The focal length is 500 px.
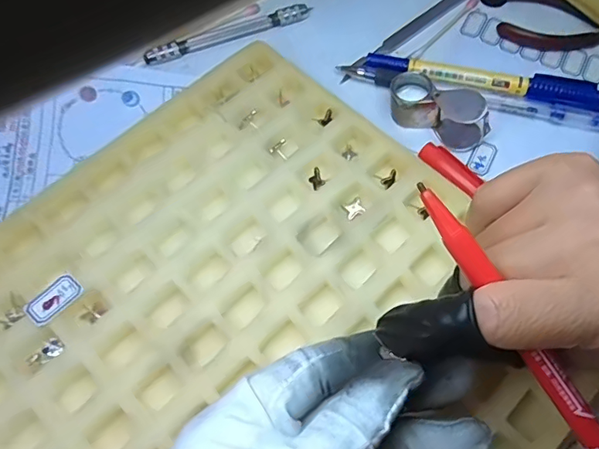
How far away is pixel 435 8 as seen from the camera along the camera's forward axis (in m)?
0.335

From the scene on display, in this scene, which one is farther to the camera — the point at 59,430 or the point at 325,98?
the point at 325,98

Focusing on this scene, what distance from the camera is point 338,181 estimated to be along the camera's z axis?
0.263m

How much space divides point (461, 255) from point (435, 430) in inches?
2.52

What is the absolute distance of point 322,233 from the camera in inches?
9.99

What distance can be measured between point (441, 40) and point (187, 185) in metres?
0.183

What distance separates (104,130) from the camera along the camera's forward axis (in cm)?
30.6

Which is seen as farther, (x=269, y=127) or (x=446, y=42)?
(x=446, y=42)

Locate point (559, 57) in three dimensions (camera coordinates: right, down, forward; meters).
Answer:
(0.165, -0.106, 0.304)

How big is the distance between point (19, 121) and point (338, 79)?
0.587 feet

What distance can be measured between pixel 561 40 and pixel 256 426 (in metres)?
0.298

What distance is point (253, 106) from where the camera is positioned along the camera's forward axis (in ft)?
0.946

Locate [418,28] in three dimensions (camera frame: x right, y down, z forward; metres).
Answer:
(0.079, -0.128, 0.327)

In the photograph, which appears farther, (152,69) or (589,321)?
(152,69)

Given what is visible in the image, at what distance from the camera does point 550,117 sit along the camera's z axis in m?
0.280

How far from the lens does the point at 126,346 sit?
0.792ft

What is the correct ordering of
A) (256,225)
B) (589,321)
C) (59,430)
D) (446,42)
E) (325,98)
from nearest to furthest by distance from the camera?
(589,321) → (59,430) → (256,225) → (325,98) → (446,42)

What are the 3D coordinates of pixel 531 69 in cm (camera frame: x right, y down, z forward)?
(14.7, -9.8, 30.5)

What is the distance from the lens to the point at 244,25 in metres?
0.331

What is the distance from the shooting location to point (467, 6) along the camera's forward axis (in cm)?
32.7

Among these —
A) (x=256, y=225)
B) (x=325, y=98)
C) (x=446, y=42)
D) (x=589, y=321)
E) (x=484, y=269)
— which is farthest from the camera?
(x=446, y=42)

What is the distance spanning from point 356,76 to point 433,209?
6.68 inches

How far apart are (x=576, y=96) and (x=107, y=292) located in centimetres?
27.4
